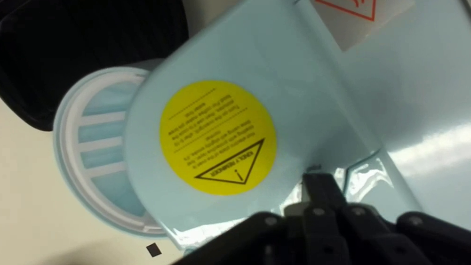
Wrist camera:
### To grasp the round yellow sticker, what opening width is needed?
About 0.064 m

